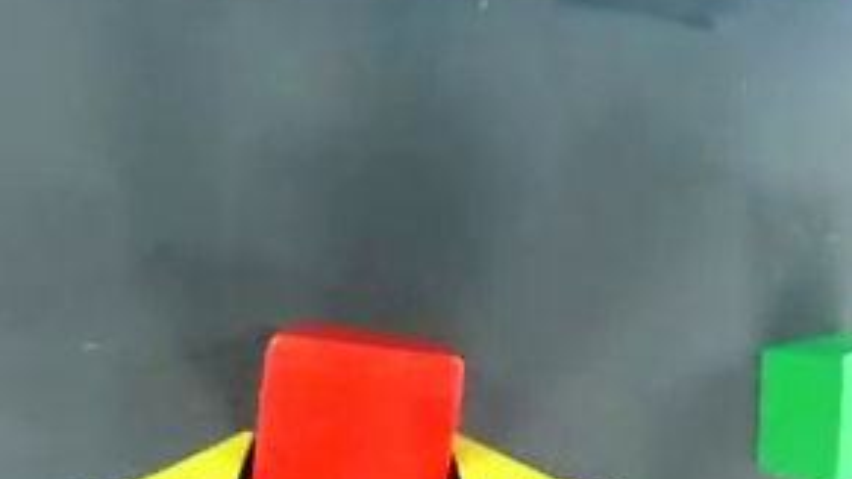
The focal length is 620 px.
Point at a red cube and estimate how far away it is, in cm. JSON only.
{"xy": [359, 409], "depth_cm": 8.6}
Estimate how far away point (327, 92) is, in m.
0.124
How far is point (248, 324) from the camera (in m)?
0.118
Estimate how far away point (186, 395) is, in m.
0.116
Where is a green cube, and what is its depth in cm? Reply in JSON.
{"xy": [841, 398], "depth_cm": 8.9}
